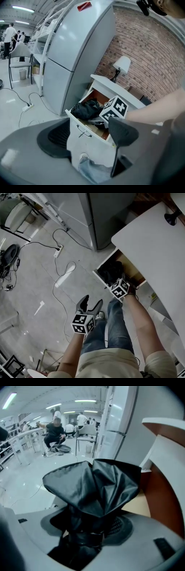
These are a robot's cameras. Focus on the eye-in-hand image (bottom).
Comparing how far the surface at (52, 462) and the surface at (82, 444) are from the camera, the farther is the surface at (82, 444).
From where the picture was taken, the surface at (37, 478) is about 75.9 cm away.
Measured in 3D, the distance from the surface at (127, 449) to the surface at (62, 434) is 226.7 cm.
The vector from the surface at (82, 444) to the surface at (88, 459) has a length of 130.1 cm.
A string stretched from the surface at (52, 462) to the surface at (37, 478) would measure 52.8 cm.
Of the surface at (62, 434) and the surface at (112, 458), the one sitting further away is the surface at (62, 434).
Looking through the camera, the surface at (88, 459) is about 136.4 cm away.
